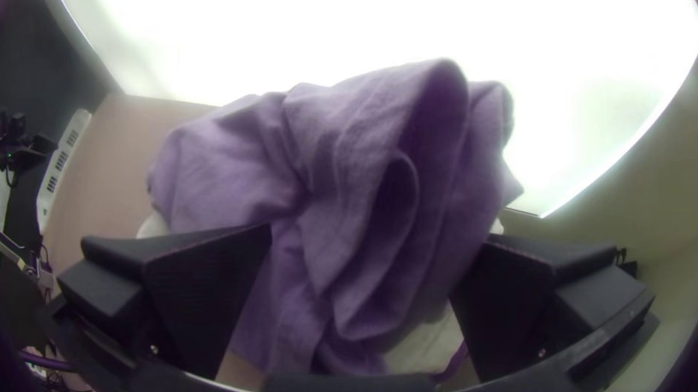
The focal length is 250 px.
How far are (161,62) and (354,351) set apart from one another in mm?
824

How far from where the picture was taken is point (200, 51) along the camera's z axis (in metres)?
0.434

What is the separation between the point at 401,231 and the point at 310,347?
0.187 ft

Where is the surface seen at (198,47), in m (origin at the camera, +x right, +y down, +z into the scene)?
(-0.343, -0.321, 0.423)

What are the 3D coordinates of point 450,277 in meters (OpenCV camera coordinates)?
(0.035, 0.029, 0.080)

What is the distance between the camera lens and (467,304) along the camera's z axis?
7.5 centimetres

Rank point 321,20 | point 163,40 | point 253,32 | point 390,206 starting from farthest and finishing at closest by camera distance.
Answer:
1. point 163,40
2. point 253,32
3. point 321,20
4. point 390,206

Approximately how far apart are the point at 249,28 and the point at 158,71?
495 mm

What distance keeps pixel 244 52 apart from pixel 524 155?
57.8 cm

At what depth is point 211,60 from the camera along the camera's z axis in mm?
453

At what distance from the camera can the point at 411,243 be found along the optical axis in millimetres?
81

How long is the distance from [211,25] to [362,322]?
0.535m

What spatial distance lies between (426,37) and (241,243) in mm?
326

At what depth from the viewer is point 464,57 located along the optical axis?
0.278 meters

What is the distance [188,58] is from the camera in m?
0.469

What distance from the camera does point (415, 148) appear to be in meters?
0.078

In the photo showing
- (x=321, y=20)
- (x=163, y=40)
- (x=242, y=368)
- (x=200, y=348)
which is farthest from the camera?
(x=163, y=40)

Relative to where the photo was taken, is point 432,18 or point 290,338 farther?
point 432,18

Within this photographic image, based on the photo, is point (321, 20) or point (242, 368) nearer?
point (242, 368)

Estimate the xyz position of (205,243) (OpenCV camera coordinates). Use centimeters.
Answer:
(-4.0, 1.5, 6.3)

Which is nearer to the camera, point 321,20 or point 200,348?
point 200,348

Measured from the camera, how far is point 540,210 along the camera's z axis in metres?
0.533

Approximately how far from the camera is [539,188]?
0.456 meters
